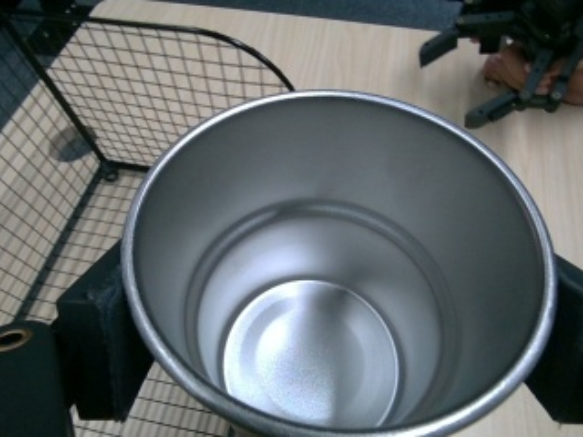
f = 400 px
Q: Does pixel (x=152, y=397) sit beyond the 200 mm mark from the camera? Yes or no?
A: yes
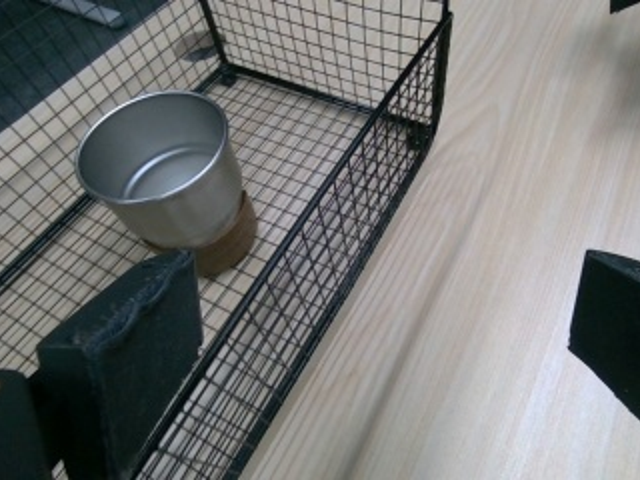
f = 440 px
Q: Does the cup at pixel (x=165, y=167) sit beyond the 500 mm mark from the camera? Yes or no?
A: no
